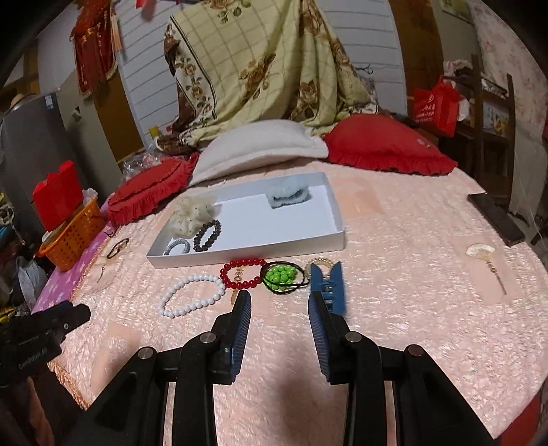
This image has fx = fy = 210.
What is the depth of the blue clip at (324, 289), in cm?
21.0
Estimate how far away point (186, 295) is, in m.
0.285
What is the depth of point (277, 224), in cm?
36.4
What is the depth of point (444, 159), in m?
0.398
